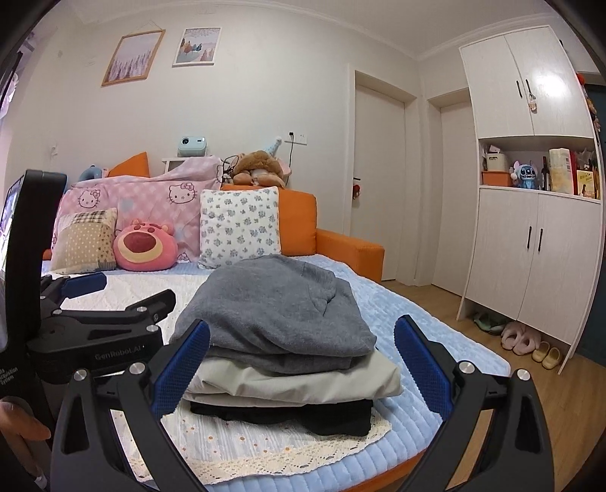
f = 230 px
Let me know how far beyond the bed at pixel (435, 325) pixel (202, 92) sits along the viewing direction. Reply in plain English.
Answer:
Seen from the camera, pixel (202, 92) lies further off than the bed at pixel (435, 325) by about 28.5 inches.
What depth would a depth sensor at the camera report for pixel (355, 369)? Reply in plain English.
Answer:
The distance between the lens and pixel (355, 369) is 9.5 inches.
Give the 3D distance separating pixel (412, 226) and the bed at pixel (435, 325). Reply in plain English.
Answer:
The distance separating pixel (412, 226) and the bed at pixel (435, 325) is roughly 70.9 inches.
